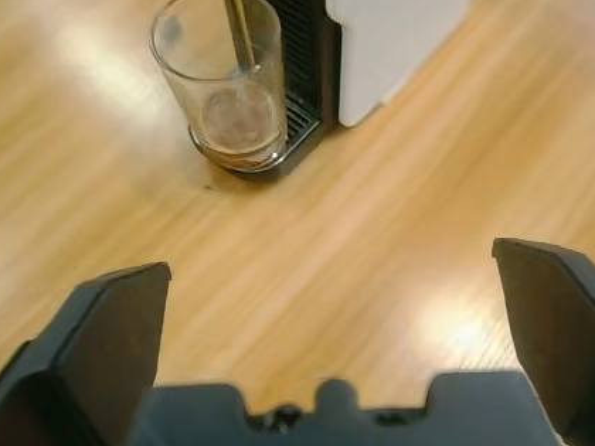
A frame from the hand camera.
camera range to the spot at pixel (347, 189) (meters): 0.335
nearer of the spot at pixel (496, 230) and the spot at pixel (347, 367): spot at pixel (347, 367)
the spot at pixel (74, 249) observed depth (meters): 0.322
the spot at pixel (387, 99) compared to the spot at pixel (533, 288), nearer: spot at pixel (533, 288)
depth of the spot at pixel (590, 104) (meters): 0.362
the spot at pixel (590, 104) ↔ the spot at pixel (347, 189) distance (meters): 0.226
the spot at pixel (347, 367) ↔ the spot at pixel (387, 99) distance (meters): 0.229
